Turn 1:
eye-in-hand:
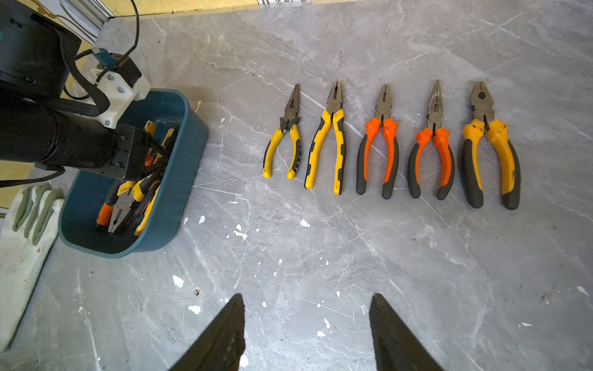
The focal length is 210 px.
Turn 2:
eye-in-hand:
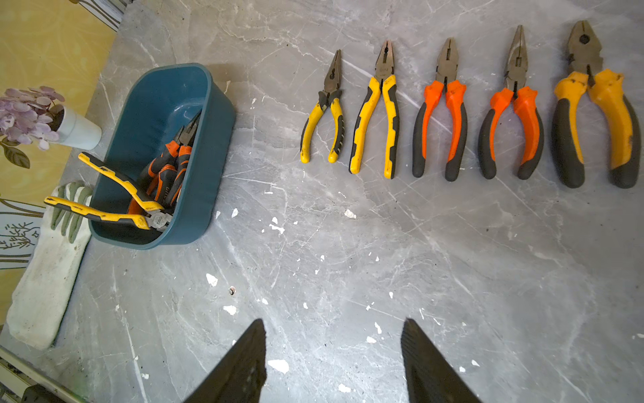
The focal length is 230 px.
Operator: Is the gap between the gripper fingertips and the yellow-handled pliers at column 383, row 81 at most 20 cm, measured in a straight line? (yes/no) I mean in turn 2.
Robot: no
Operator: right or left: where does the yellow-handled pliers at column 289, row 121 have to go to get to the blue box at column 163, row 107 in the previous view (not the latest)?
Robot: left
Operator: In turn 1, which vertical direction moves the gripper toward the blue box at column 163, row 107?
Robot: up
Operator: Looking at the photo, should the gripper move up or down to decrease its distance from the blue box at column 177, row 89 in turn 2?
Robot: up
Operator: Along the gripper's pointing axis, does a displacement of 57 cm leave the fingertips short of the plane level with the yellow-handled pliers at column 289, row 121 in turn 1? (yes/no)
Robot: no
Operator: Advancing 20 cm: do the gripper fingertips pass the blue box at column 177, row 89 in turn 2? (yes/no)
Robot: no
